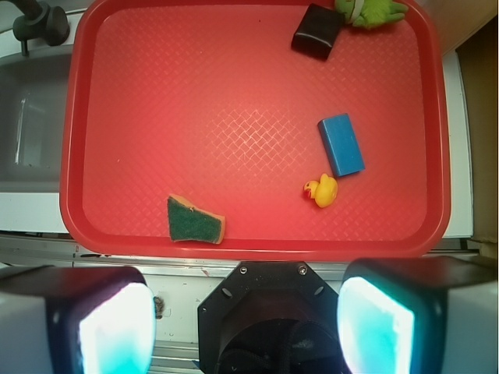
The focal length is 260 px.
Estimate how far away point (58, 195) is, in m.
0.29
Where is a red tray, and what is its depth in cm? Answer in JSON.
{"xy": [195, 103], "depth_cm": 28.1}
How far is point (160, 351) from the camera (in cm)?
27.3
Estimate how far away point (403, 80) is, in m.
0.27
